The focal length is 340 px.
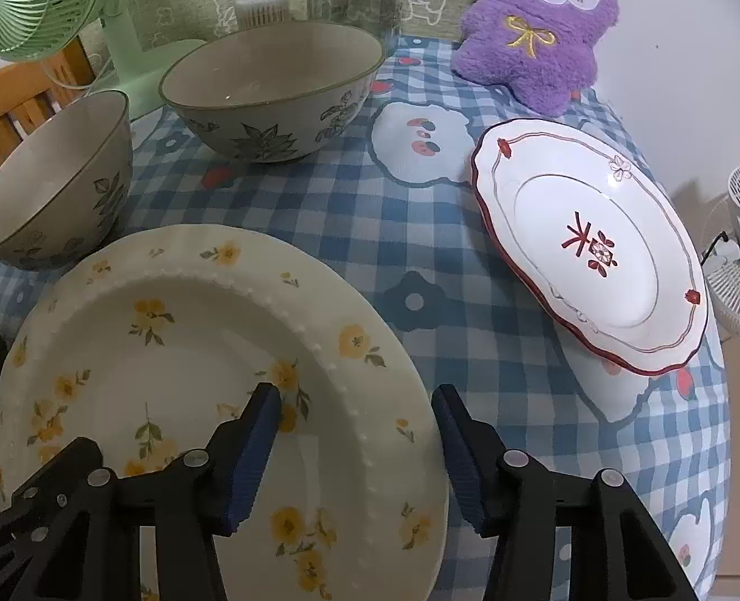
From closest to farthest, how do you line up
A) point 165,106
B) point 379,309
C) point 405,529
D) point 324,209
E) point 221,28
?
point 405,529, point 379,309, point 324,209, point 165,106, point 221,28

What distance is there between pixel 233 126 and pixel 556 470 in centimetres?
21.1

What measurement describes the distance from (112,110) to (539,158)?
0.266m

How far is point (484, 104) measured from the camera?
0.794 ft

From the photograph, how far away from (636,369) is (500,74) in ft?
0.881

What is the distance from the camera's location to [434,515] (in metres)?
0.087

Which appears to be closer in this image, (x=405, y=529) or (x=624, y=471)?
(x=405, y=529)

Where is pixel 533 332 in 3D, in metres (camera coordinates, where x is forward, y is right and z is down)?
(0.153, 0.079, 0.015)

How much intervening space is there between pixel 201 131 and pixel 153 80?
206 mm

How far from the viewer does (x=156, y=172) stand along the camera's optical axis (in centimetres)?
19.2

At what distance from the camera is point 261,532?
0.328ft

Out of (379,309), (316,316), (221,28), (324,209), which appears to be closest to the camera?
(316,316)

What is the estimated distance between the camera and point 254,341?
0.123m

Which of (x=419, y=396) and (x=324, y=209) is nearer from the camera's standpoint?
(x=419, y=396)

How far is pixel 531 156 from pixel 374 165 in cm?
10.2

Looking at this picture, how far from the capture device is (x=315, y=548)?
94 mm

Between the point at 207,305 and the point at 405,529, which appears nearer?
the point at 405,529

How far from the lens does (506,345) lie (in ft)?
0.489

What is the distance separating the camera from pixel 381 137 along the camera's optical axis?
21.1cm

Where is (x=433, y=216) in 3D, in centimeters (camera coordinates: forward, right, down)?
(18.1, 3.4, -4.5)

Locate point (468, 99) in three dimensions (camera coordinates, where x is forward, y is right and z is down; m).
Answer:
(0.244, 0.084, -0.168)

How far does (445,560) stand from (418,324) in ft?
0.341

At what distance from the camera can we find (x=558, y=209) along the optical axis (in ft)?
0.611
